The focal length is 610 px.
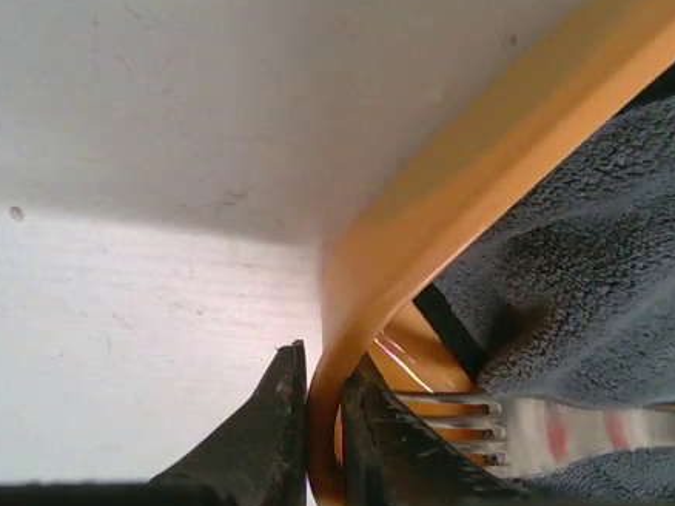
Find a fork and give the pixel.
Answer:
(470, 425)

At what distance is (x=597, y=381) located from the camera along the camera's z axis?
176 millimetres

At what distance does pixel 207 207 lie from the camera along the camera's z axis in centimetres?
16.5

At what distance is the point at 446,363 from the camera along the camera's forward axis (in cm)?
18.2

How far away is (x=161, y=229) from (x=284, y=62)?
0.057 m

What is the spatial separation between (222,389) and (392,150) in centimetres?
9.2

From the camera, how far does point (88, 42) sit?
0.470 feet

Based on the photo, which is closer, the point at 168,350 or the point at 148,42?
the point at 148,42

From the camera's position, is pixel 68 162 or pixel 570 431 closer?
pixel 68 162

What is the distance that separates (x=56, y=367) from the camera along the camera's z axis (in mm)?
181

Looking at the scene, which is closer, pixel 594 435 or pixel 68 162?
pixel 68 162

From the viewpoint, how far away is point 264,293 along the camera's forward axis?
0.587 feet

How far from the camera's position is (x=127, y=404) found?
7.49 inches

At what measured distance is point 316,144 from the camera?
0.530ft

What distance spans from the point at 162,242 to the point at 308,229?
42mm

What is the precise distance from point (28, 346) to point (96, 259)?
38mm

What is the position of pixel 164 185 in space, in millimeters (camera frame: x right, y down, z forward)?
(-47, -18, 161)

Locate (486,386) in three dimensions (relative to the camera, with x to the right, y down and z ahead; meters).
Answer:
(0.043, 0.039, 0.178)
